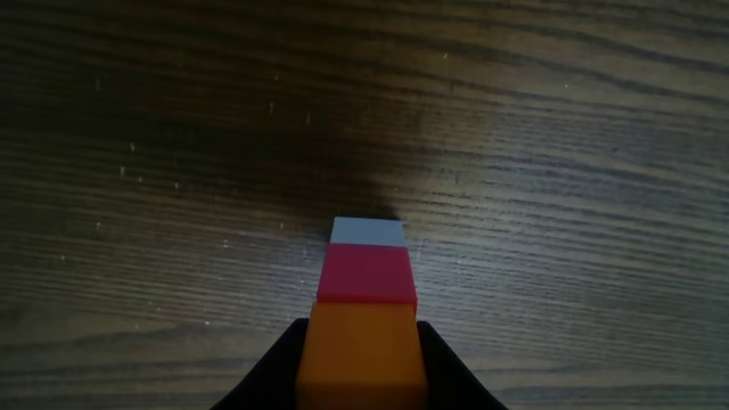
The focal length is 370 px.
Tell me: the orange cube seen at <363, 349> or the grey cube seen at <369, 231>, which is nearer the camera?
the orange cube
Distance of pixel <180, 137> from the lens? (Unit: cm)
13.1 centimetres
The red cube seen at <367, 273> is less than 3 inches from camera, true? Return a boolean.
false
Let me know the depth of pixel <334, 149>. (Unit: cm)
13.2 centimetres
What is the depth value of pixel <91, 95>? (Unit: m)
0.126 metres
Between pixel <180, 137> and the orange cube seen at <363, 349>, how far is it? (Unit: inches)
3.9 inches
